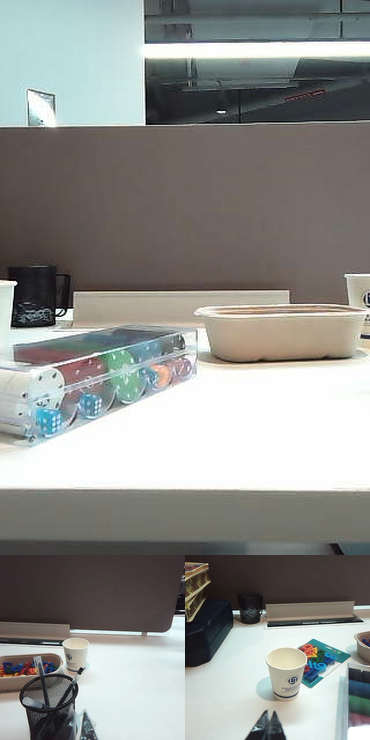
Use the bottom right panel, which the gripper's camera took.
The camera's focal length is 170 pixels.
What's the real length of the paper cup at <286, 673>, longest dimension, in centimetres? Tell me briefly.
Looks like 9.8 centimeters.
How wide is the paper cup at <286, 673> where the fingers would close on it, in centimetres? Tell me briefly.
The paper cup at <286, 673>: about 6.3 centimeters.
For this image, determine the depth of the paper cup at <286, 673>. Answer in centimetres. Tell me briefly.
The depth is 29.2 centimeters.
